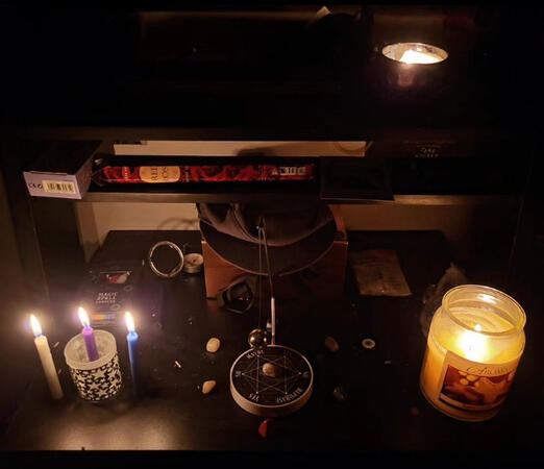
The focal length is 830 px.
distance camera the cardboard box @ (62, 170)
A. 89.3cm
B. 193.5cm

A. 89.3cm

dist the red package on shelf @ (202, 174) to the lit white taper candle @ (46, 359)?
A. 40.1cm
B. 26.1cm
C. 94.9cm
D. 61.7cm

B. 26.1cm

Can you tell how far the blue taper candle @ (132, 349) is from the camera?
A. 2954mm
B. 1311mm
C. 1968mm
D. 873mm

D. 873mm

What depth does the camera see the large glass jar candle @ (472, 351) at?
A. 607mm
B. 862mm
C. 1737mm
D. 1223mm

B. 862mm

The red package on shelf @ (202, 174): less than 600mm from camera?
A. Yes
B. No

B. No

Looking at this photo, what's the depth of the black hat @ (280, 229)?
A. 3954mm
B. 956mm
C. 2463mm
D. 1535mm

B. 956mm

